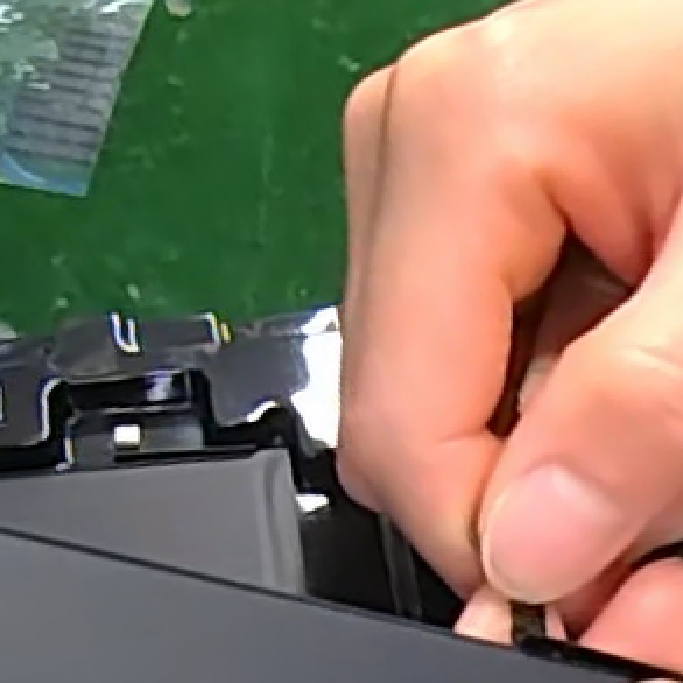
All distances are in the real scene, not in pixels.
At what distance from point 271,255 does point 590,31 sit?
11.7 centimetres

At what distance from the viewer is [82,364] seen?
25.0 centimetres

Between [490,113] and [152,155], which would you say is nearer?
[490,113]

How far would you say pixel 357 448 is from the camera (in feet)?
0.567

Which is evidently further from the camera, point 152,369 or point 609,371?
point 152,369

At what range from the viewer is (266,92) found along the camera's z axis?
30.1cm

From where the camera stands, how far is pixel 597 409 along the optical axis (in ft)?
0.530

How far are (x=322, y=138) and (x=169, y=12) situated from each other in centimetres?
5.1

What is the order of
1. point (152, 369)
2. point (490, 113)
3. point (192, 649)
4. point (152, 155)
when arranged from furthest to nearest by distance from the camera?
point (152, 155), point (152, 369), point (490, 113), point (192, 649)

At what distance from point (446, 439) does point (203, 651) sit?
0.134 feet

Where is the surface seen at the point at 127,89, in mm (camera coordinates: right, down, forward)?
(-47, -56, 295)

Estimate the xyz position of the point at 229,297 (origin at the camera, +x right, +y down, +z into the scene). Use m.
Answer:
(-0.023, -0.009, 0.273)

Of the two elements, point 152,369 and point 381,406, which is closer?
point 381,406

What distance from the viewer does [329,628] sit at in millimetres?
154

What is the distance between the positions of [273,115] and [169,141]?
24 millimetres

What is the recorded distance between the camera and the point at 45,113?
29.1 centimetres

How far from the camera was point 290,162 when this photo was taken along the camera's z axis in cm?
29.2

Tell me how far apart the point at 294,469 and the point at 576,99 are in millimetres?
103

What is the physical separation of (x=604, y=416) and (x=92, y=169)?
0.155m

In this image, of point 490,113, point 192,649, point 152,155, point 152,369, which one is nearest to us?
point 192,649

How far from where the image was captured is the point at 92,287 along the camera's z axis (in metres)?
0.272

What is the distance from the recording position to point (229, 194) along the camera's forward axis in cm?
28.6

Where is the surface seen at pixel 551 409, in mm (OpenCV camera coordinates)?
(25, 8, 165)
